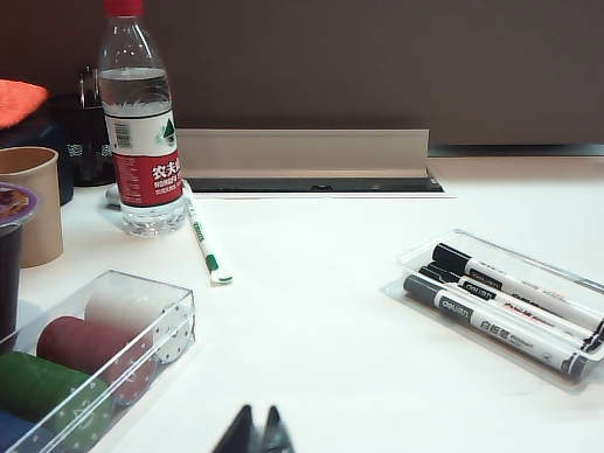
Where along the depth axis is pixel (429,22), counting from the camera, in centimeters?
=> Looks like 66.7 cm.
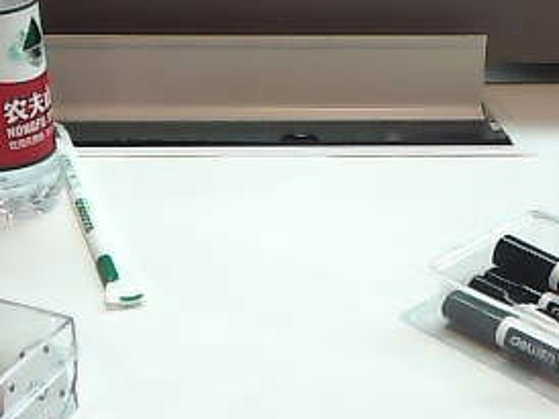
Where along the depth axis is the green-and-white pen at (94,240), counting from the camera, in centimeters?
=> Looks like 50.7 cm.
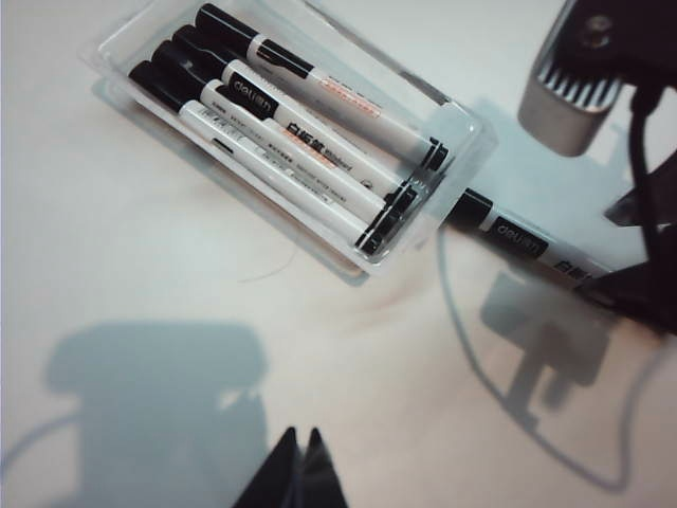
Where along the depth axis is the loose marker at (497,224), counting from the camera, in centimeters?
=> Looks like 23.8 cm.
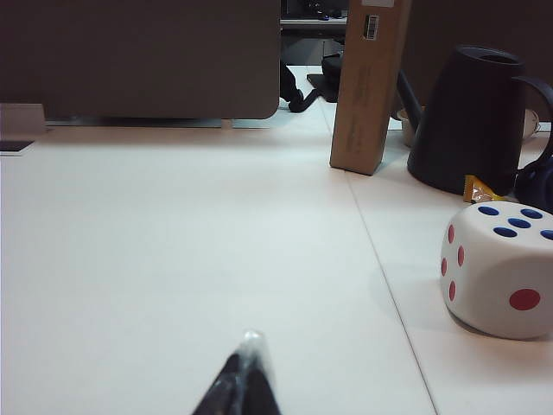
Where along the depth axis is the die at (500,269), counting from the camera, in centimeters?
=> Looks like 27.5 cm.
